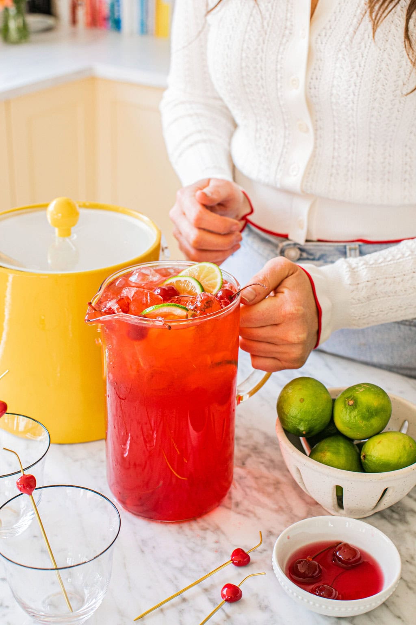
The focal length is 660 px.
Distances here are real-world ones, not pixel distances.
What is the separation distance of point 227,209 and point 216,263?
9 centimetres

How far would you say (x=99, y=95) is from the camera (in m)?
2.36

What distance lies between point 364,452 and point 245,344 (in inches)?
7.6

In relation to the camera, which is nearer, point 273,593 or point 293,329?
point 273,593

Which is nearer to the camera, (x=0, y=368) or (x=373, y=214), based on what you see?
(x=0, y=368)

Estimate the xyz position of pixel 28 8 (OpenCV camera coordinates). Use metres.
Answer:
(-0.76, -1.29, 2.80)

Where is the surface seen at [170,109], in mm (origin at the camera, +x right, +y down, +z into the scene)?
(-74, -393, 1273)

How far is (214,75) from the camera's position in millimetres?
1110

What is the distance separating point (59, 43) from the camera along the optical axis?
2543mm

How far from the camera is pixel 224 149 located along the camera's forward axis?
122 cm

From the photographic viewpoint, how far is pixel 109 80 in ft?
7.55

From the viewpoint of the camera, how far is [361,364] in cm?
100

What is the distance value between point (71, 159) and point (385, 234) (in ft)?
5.28

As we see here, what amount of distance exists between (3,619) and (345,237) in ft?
2.53

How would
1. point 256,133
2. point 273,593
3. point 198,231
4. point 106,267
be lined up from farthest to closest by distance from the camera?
1. point 256,133
2. point 198,231
3. point 106,267
4. point 273,593

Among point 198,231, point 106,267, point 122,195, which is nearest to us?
point 106,267

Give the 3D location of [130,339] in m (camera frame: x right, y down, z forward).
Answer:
(-0.07, 0.02, 0.61)

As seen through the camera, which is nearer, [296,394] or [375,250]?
[296,394]

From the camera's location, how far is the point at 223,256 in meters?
0.98

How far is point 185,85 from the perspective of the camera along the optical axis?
125 centimetres

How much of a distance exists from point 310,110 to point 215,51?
7.6 inches

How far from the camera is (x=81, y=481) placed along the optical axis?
74 centimetres

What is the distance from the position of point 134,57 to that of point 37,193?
24.4 inches
